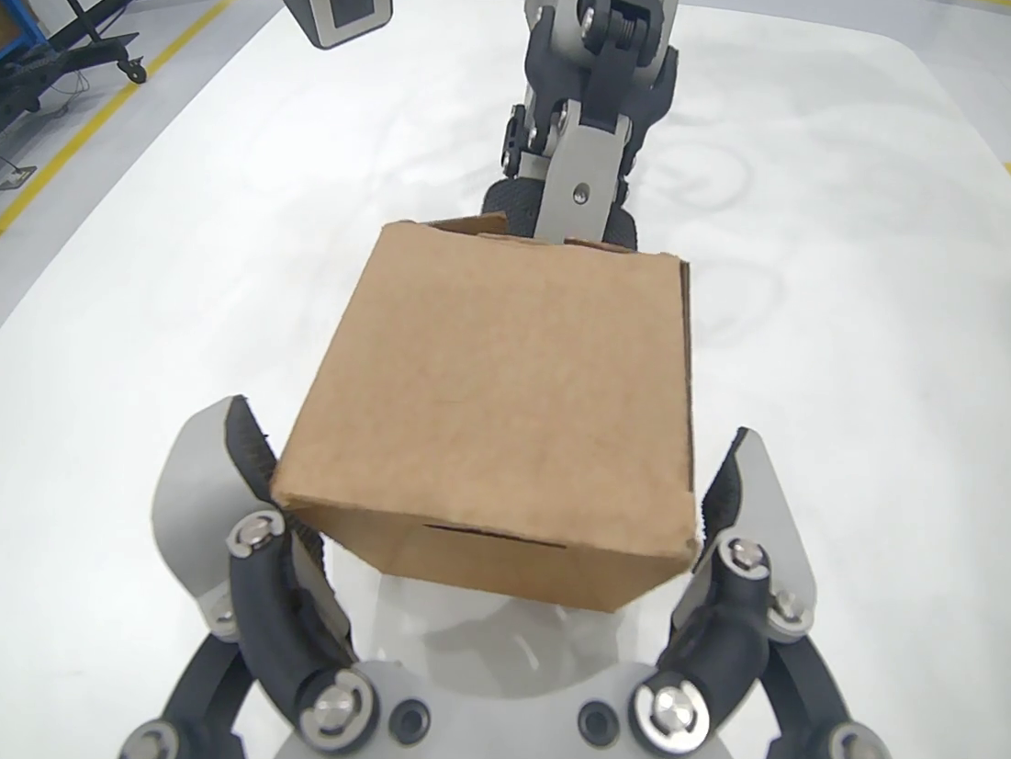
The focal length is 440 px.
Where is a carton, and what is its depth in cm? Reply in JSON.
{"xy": [492, 426], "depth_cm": 8.7}
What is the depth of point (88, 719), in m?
0.128
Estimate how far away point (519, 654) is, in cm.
14.0
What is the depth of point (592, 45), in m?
0.117
